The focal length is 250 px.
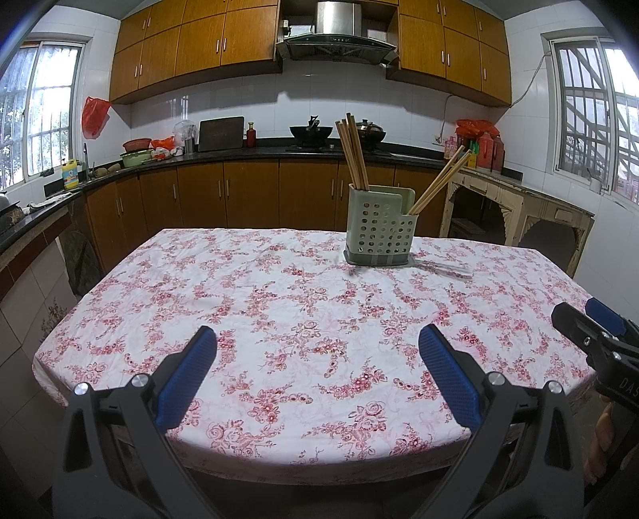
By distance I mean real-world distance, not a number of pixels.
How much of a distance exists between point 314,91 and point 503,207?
1661mm

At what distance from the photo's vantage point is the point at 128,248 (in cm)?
140.8

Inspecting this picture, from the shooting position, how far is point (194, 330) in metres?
0.284

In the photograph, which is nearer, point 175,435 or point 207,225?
point 175,435

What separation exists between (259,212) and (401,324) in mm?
1444

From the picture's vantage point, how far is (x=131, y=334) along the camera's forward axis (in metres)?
0.253

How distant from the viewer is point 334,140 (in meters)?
1.841

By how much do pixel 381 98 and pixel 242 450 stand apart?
2257 millimetres

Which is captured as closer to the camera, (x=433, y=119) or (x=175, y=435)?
(x=175, y=435)

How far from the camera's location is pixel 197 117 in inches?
68.15

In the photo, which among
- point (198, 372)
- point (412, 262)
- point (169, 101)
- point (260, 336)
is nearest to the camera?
point (198, 372)

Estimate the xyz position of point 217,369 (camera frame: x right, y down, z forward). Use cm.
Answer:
(-11.2, 11.9, 23.5)

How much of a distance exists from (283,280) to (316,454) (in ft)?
0.917

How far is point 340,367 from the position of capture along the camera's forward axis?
9.96 inches

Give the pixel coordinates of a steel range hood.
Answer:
[338, 28]

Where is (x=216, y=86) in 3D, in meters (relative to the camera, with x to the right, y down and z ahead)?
(-0.902, -1.535, 1.613)

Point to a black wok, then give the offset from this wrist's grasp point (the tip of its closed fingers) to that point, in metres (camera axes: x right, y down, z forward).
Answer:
[310,132], offset (-0.054, -0.907, 1.376)

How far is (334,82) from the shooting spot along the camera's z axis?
1.640 meters

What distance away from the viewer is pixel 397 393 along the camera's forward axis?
0.221 meters
